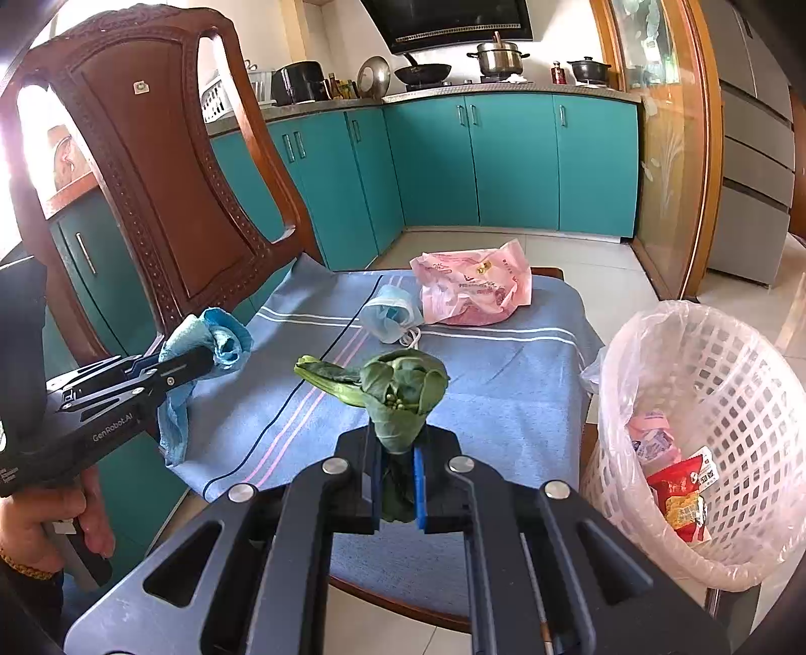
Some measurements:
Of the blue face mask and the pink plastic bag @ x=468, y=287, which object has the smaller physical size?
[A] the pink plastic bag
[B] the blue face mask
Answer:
[B] the blue face mask
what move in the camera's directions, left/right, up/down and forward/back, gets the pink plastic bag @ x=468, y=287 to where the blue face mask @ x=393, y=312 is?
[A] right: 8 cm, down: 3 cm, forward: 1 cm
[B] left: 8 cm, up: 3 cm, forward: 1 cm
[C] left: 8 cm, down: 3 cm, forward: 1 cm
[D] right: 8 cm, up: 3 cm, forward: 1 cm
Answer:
[C] left: 8 cm, down: 3 cm, forward: 1 cm
